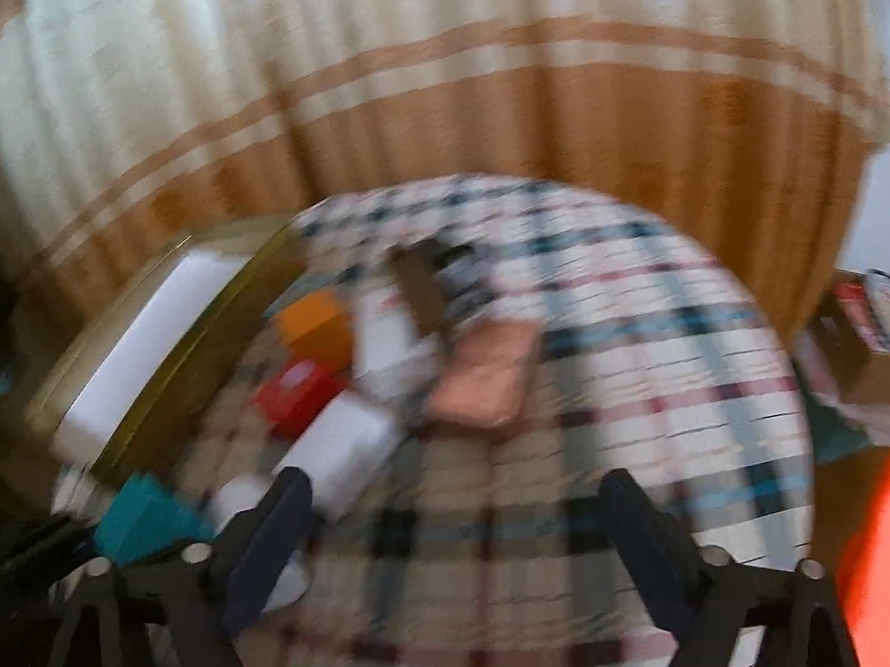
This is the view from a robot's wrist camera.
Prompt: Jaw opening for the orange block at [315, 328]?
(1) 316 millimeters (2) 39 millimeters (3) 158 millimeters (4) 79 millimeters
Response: (2) 39 millimeters

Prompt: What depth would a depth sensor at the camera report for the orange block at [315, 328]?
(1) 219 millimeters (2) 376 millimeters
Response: (1) 219 millimeters

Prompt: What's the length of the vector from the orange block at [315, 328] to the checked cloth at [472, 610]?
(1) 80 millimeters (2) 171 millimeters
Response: (2) 171 millimeters

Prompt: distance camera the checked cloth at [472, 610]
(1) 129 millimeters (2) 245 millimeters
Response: (1) 129 millimeters

